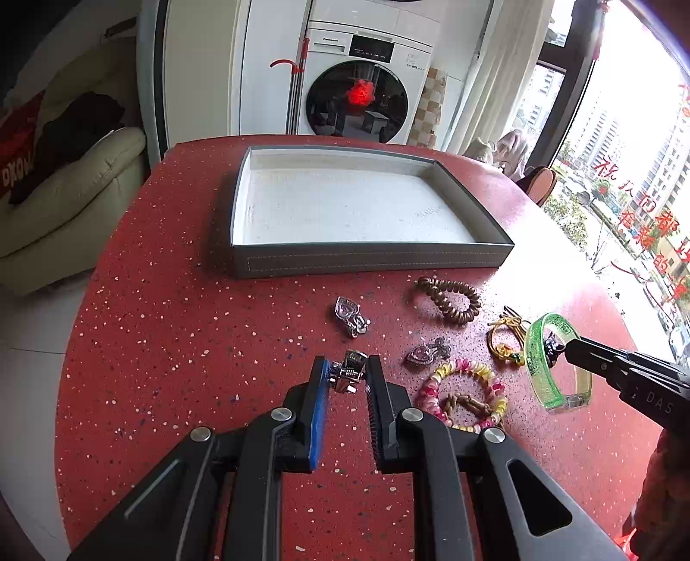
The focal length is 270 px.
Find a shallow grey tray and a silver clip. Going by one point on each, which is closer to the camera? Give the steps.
Shallow grey tray: at (310, 209), depth: about 27.7 cm
Silver clip: at (348, 314), depth: about 19.8 cm
Depths: 19.8 < 27.7
Closer: silver clip
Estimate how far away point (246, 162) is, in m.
0.27
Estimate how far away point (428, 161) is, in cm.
37.6
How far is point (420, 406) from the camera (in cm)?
16.5
